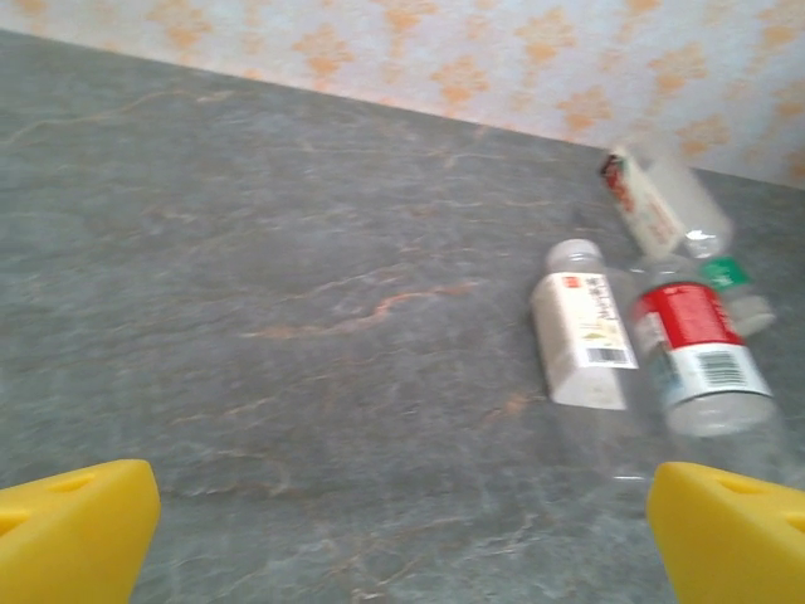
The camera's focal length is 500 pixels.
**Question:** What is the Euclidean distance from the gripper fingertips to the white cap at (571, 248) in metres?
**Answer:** 0.321

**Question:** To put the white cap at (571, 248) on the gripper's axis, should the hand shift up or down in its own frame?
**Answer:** down

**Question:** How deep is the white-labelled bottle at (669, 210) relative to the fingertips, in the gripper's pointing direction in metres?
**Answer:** 0.345

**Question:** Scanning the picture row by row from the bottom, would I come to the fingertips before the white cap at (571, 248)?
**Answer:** yes

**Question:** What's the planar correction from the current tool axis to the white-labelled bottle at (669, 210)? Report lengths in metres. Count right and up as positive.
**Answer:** (0.226, -0.039)

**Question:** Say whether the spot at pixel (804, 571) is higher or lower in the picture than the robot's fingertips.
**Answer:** lower

